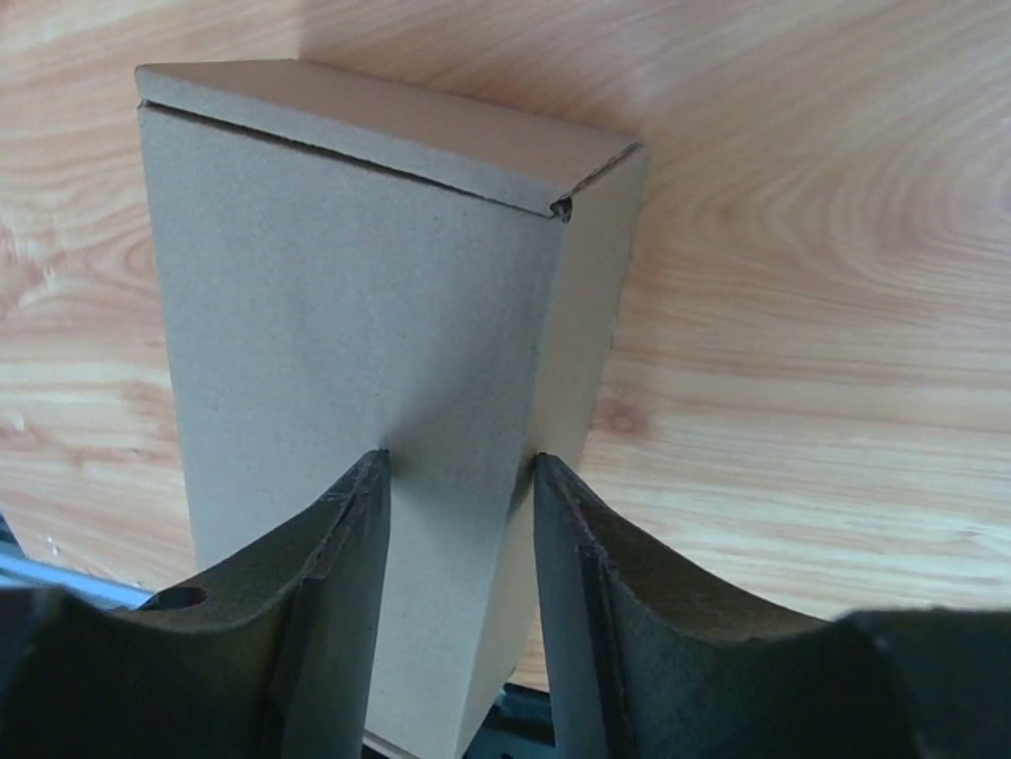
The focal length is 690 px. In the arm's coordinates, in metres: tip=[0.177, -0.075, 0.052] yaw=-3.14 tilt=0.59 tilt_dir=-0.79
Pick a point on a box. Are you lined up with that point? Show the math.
Box: at (397, 220)
Spot straight below the gripper: (460, 466)
Error right in the picture ≈ -0.007 m
Error up in the picture ≈ 0.056 m
Picture right, in the arm's axes = (cos(yaw), sin(yaw)) = (cos(-3.14), sin(-3.14)) = (-1.000, -0.002)
Picture up, in the arm's axes = (-sin(yaw), cos(yaw)) = (0.002, -1.000)
Move = error right × picture right + error up × picture up = -0.007 × (-1.000, -0.002) + 0.056 × (0.002, -1.000) = (0.007, -0.056) m
New position = tip + move = (0.177, -0.075) + (0.007, -0.056) = (0.184, -0.131) m
Distance to move = √(0.007² + (-0.056)²) = 0.056 m
Lined up (within 0.02 m)? 0.056 ≥ 0.02, so no
